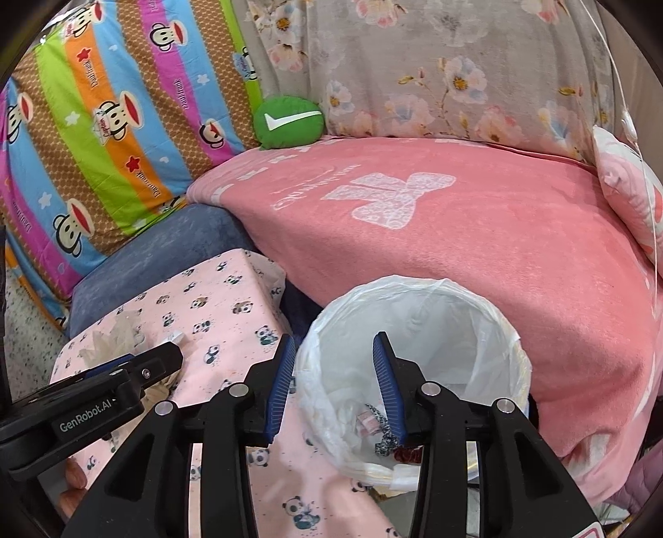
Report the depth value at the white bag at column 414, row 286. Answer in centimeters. 32.8 cm
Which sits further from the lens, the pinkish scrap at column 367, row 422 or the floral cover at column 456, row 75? the floral cover
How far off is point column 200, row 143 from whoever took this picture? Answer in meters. 0.916 m
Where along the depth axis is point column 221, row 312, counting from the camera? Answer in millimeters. 385 mm
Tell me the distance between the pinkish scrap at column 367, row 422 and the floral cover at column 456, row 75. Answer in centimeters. 99.6 cm
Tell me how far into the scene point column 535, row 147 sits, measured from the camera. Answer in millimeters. 557 mm
